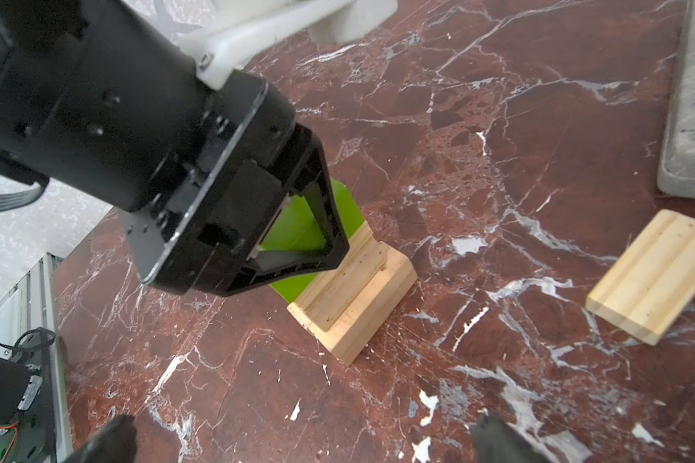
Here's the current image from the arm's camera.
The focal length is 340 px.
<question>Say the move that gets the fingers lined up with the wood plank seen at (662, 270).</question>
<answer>Right 0.174m; up 0.001m.</answer>
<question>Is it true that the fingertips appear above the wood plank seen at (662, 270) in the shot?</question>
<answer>No.</answer>
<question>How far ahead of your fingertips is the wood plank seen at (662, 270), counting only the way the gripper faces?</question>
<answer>Roughly 0.075m.</answer>
